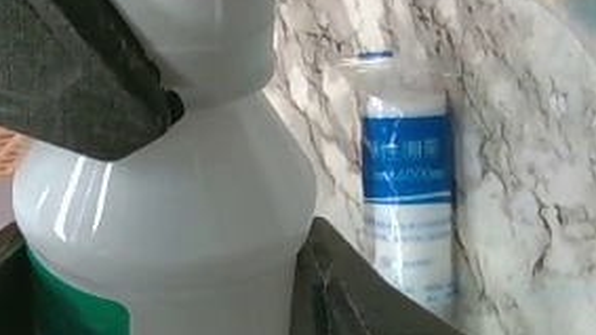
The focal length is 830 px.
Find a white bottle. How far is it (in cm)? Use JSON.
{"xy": [163, 249], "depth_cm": 10.7}
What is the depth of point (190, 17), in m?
0.098
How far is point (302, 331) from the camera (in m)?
0.119
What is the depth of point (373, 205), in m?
0.315
